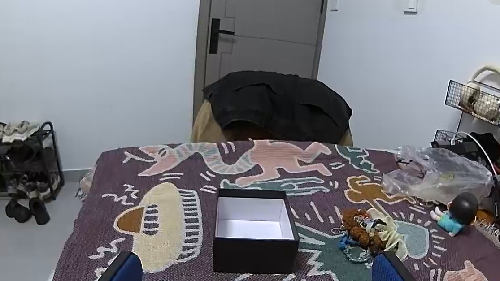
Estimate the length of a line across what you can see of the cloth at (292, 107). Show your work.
Physical size ≈ 49.2 cm
Endpoints: (203, 93), (350, 117)
Size in the image = √((350 - 203)² + (117 - 93)²) = 149 px
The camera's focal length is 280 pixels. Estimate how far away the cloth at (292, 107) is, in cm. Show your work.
Depth = focal length × physical size / size in the image = 280 × 49.2 / 149 = 92.5 cm
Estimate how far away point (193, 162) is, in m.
0.596
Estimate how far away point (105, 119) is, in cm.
163.0
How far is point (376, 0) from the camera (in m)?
1.205
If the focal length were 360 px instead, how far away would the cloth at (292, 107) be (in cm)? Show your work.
Depth = focal length × physical size / size in the image = 360 × 49.2 / 149 = 118.9 cm
